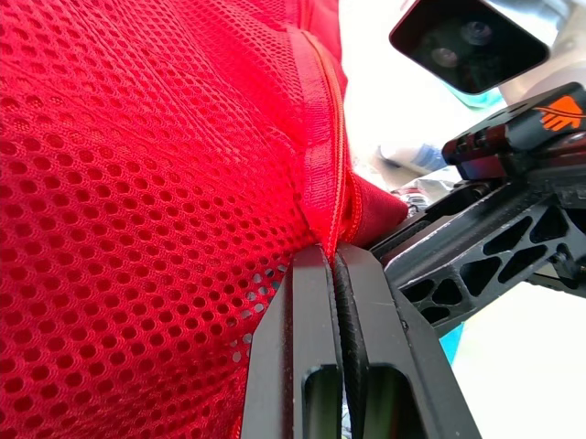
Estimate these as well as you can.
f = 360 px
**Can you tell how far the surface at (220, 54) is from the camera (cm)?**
12.1

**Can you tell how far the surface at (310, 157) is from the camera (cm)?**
11.0

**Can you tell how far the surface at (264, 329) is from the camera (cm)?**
6.7

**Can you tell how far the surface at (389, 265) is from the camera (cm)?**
10.3

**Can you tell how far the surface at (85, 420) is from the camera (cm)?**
6.9

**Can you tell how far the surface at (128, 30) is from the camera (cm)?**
10.2

